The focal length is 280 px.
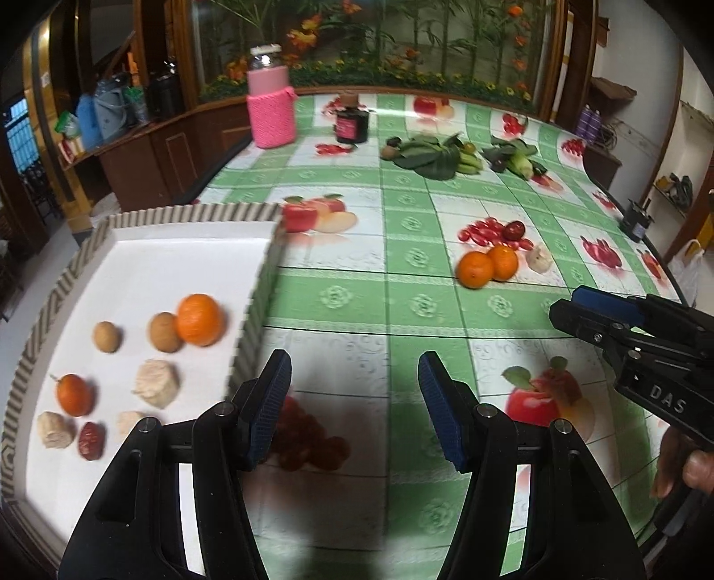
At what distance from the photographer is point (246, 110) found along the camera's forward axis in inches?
39.34

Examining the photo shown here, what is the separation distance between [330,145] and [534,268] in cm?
36.6

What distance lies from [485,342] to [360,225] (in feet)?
0.53

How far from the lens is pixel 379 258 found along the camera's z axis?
0.779 feet

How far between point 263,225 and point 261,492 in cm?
20.6

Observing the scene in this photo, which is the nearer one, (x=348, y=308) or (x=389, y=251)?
(x=348, y=308)

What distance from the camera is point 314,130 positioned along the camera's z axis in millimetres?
481

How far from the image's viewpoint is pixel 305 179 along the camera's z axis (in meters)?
0.33

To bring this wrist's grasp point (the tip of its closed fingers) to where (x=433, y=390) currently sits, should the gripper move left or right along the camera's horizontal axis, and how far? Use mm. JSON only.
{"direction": "right", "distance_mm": 31}

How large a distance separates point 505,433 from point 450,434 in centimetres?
1.8

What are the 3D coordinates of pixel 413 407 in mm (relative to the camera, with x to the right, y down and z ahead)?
(36, 70, 153)

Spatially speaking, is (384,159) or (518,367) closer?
(518,367)

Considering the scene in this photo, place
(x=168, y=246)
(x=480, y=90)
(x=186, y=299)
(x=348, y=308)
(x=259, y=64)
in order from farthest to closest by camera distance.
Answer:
(x=480, y=90), (x=259, y=64), (x=168, y=246), (x=348, y=308), (x=186, y=299)

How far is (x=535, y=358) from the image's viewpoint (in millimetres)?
173

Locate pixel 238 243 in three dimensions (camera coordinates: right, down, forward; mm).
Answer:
(-106, -44, 234)

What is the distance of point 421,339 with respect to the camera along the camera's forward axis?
18.6 centimetres

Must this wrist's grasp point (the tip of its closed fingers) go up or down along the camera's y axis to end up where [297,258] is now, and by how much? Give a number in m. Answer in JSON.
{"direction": "up", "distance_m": 0.064}

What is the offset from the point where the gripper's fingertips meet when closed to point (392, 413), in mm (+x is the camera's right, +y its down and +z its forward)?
(23, 37, 21)

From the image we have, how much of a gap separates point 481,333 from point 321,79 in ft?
4.22

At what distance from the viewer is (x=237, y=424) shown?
2.78 inches

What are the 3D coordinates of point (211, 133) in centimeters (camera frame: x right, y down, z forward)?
(-70.4, -78.4, 106.2)

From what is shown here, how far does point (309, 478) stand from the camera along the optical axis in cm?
12.6

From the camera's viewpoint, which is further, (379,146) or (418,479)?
(379,146)

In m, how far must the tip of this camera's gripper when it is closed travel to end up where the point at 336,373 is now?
0.04

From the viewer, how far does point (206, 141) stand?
109.6 centimetres

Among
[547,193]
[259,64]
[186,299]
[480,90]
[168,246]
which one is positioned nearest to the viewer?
[186,299]
